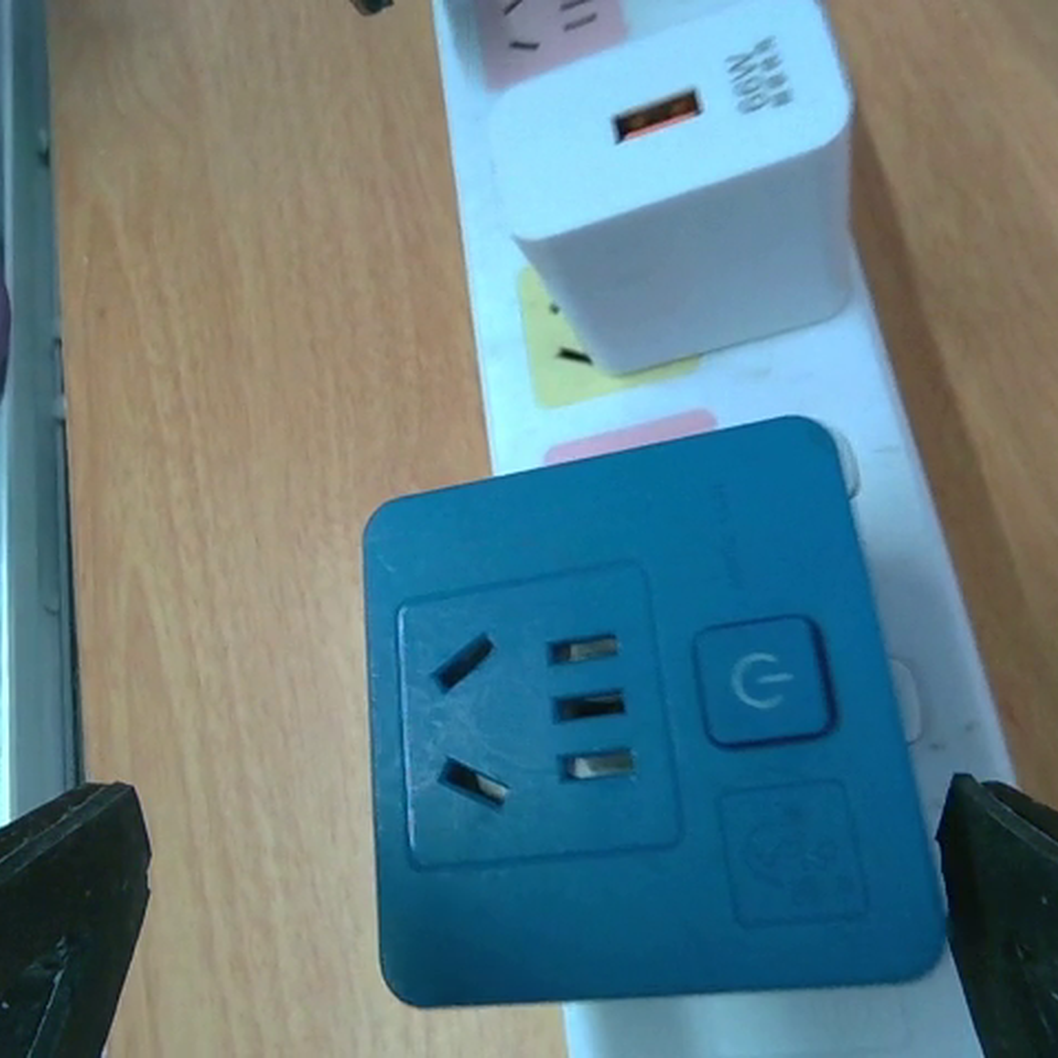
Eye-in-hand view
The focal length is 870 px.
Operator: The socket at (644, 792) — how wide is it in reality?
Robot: 58 mm
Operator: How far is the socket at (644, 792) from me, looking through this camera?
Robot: 91 mm
